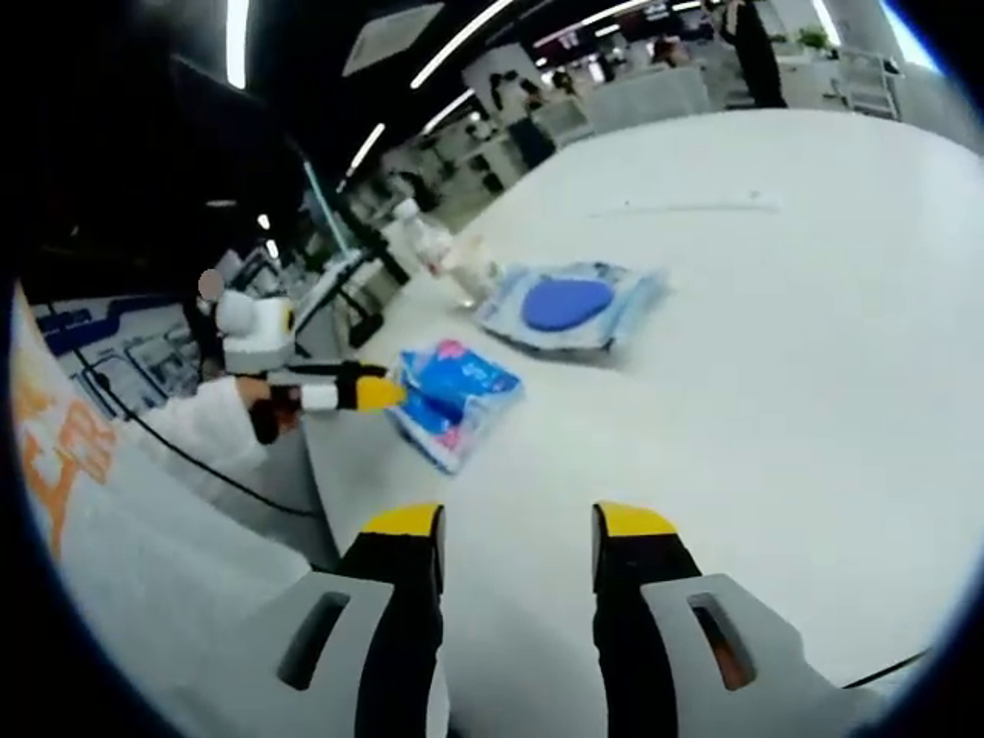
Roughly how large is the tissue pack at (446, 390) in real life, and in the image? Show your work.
Actual size ≈ 11.2 cm
Edges: (408, 439), (477, 352)
Apparent size = √((477 - 408)² + (439 - 352)²) = 111 px
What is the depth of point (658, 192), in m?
0.400
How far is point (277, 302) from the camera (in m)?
0.234
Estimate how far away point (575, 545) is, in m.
0.174
